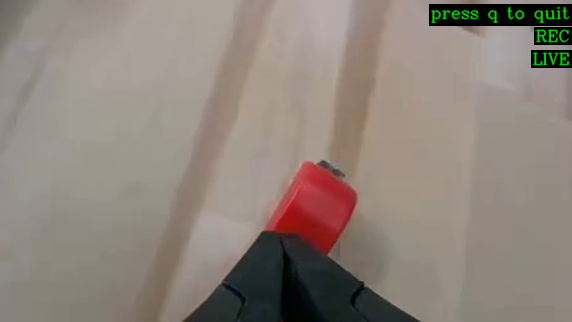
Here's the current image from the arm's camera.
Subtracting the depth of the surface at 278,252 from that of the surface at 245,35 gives 3 centimeters.
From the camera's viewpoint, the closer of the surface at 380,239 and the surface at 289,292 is the surface at 289,292.
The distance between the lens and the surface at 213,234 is 10 centimeters.
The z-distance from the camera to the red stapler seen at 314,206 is 10 centimeters.
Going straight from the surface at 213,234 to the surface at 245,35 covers 6 centimeters.
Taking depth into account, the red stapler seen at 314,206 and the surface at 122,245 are 5 centimeters apart.
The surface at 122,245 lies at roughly 9 centimeters from the camera.
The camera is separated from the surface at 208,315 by 6 centimeters.
